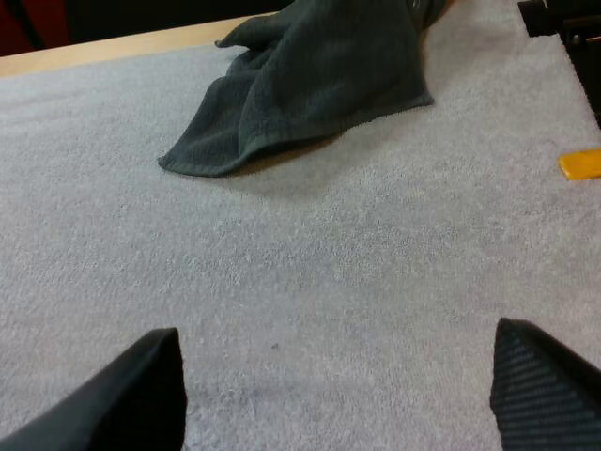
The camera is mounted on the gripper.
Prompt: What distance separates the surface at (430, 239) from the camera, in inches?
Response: Roughly 16.8 inches

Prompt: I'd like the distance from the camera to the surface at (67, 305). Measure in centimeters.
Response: Roughly 46.1 centimeters

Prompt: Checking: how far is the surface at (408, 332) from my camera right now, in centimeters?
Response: Roughly 37.7 centimeters

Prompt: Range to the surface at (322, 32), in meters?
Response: Roughly 0.514 meters

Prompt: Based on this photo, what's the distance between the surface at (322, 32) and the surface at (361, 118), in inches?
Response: Roughly 3.3 inches

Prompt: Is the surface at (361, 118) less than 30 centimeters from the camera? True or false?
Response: False

